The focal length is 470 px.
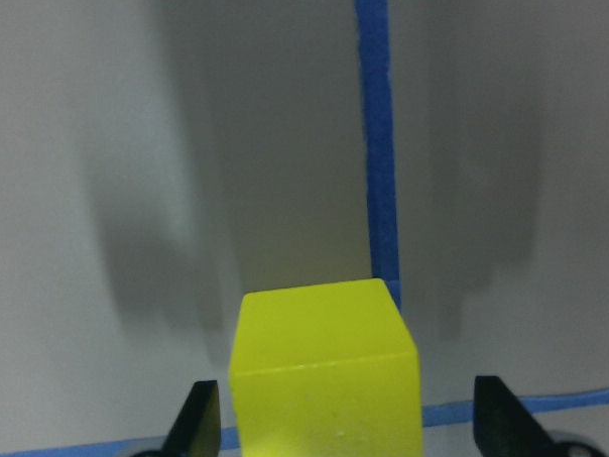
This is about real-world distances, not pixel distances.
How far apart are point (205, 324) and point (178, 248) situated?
0.030 m

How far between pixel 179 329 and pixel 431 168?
0.345 ft

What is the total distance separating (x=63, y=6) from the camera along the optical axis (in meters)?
0.138

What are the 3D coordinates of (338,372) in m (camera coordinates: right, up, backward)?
(0.009, -0.037, -0.121)

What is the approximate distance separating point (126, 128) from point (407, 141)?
9.1 cm

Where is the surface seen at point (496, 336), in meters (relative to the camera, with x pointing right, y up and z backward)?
(0.073, -0.041, -0.177)

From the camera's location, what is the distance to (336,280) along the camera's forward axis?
168 mm

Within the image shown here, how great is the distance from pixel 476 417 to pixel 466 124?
92 mm

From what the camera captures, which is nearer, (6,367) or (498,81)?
(498,81)

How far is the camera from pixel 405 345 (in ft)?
0.409

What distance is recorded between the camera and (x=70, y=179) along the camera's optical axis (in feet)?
0.501

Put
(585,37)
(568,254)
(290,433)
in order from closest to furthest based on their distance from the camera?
1. (290,433)
2. (585,37)
3. (568,254)

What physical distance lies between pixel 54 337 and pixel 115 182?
0.063m

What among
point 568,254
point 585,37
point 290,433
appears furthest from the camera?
point 568,254

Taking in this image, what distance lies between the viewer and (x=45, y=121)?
147mm

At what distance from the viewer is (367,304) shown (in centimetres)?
14.9

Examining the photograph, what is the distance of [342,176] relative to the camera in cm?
15.6

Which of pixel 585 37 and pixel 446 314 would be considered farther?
pixel 446 314

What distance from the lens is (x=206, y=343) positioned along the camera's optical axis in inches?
6.79

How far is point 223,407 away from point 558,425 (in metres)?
0.136

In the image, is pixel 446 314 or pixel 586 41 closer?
pixel 586 41

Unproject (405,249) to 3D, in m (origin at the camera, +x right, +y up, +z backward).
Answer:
(0.036, -0.008, -0.165)

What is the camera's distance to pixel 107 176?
0.153m
